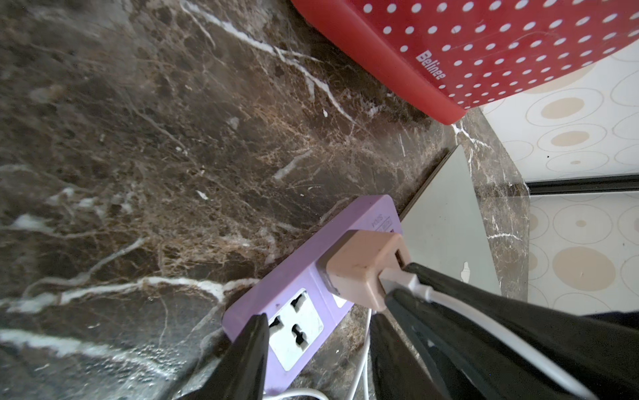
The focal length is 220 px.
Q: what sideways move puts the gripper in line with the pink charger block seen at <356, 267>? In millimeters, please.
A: 22 mm to the right.
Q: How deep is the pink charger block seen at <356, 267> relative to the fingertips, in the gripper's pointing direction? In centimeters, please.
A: 3.3 cm.
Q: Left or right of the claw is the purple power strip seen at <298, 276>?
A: Left, I think.
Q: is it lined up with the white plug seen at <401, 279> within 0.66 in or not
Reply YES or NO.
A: NO.
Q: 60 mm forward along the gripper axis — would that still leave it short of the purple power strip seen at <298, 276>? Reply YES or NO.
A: NO.
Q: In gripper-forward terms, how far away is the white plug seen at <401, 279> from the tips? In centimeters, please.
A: Something like 1.7 cm.
